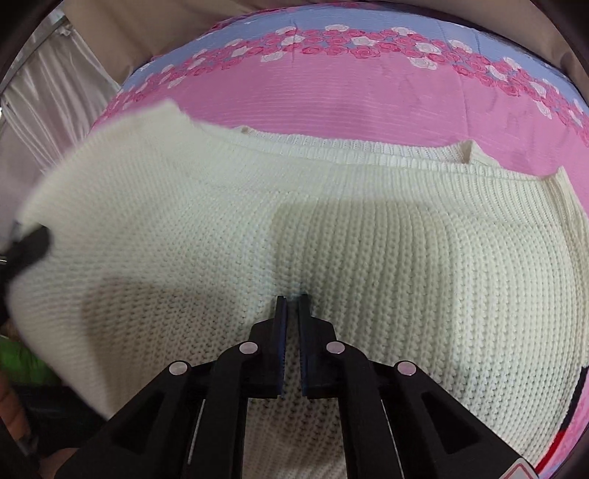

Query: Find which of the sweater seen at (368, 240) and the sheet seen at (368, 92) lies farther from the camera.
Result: sheet
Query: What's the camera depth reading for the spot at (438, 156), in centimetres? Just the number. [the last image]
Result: 14.6
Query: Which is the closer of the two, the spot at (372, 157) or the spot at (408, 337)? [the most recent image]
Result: spot at (408, 337)
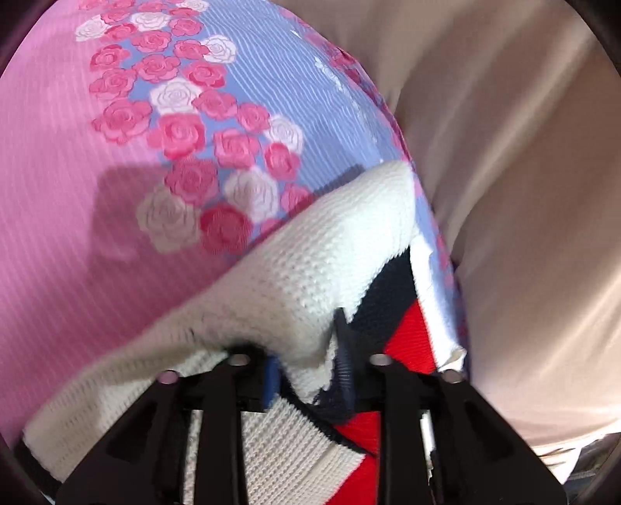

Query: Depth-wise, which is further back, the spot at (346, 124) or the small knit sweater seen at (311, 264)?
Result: spot at (346, 124)
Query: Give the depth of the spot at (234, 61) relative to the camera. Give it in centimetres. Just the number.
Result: 14.6
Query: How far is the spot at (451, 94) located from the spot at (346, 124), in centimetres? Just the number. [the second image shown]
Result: 18.2
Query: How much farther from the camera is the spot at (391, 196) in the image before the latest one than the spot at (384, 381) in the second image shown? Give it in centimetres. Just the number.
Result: 6.5
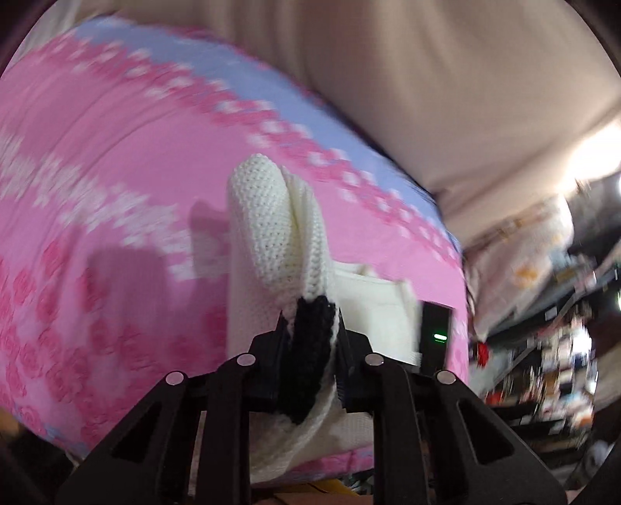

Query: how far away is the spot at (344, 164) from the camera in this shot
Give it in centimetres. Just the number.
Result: 48.4
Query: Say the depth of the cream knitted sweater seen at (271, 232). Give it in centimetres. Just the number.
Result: 12.5
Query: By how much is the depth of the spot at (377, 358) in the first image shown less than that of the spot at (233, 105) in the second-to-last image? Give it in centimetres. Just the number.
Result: 5.5
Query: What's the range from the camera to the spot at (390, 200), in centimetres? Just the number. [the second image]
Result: 15.5
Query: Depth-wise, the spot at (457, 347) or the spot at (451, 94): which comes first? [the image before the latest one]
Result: spot at (451, 94)
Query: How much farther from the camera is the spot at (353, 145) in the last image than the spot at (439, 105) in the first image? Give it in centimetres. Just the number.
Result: 38.2
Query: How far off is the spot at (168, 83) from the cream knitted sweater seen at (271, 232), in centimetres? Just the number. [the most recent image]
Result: 37.4
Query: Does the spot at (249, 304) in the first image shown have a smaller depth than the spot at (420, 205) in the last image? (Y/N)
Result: Y
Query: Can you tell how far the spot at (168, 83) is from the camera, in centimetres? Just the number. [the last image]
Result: 26.6
